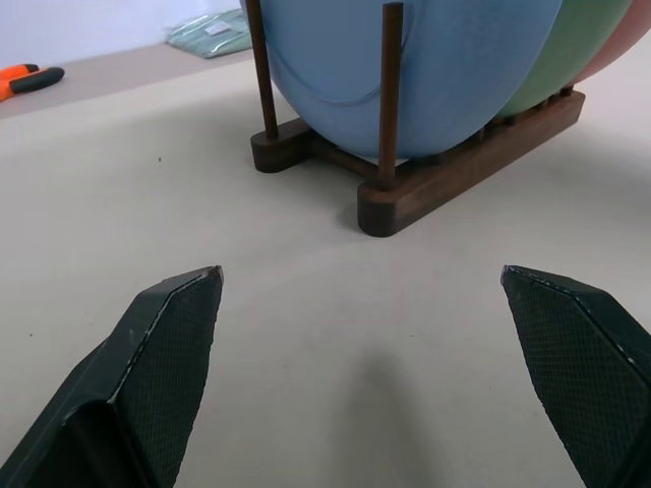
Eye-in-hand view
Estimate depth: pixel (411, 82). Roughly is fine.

I'd estimate 16 centimetres.

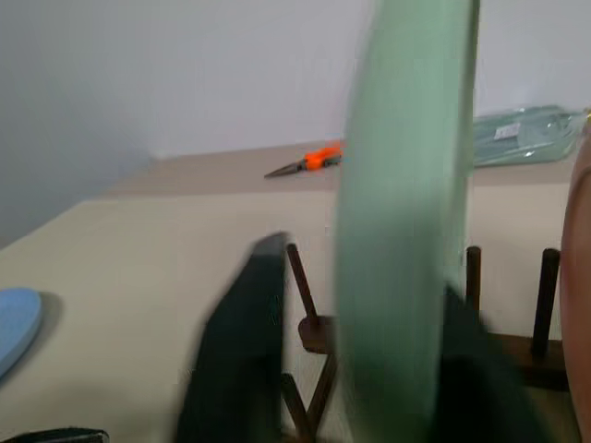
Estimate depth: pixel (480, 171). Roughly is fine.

I'd estimate 43 centimetres.

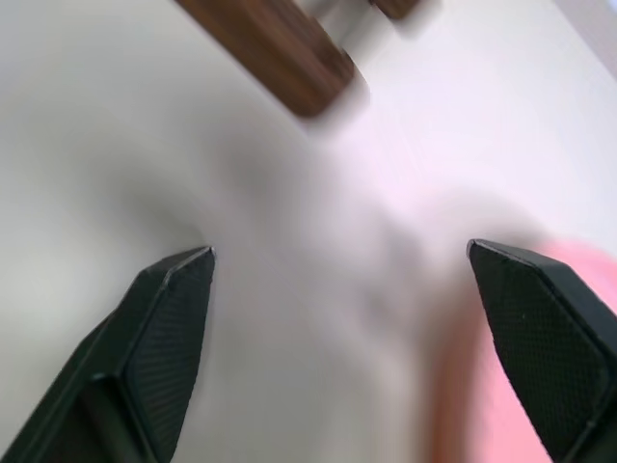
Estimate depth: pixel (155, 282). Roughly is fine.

I'd estimate 7 centimetres.

